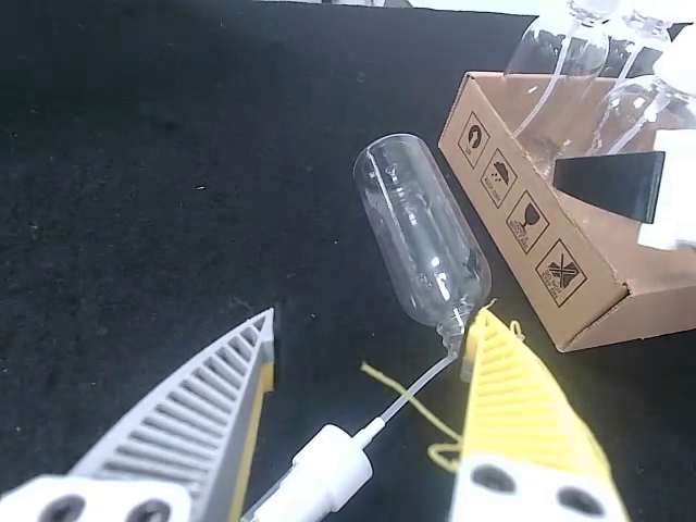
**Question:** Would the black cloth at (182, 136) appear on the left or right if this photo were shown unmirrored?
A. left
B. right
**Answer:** A.

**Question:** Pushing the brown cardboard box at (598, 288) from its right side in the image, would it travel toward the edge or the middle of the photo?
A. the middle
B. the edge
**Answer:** A.

